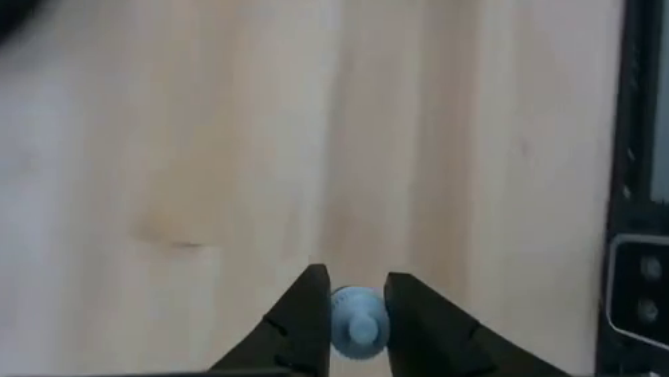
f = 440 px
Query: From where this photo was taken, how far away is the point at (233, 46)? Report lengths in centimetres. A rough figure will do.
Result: 21
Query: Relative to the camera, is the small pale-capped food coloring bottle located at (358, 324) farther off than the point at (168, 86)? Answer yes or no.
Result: No.
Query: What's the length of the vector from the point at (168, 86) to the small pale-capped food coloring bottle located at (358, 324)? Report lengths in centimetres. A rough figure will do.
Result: 17
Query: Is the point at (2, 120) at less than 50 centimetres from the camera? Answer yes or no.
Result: Yes.
